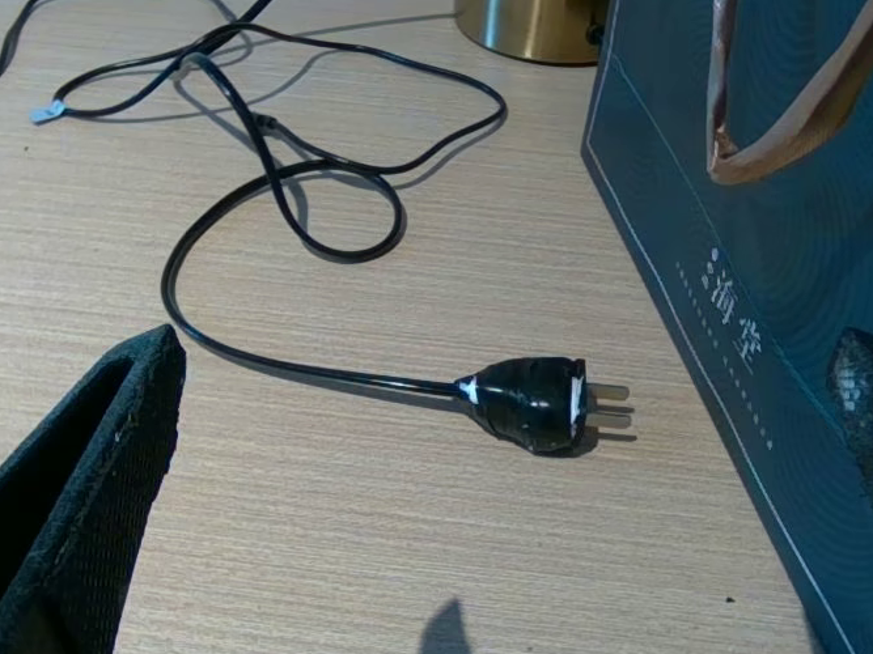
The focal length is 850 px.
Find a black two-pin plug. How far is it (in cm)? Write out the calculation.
Pixel: (533, 398)
Edges: (542, 357), (542, 454)
Size in the image = 454 − 357 = 97 px
Physical size ≈ 3.4 cm
Distance from the camera = focal length × physical size ÷ size in the image = 850 × 3.4 ÷ 97 = 29.8 cm
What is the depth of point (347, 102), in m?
0.457
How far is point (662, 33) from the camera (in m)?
0.324
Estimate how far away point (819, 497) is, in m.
0.251
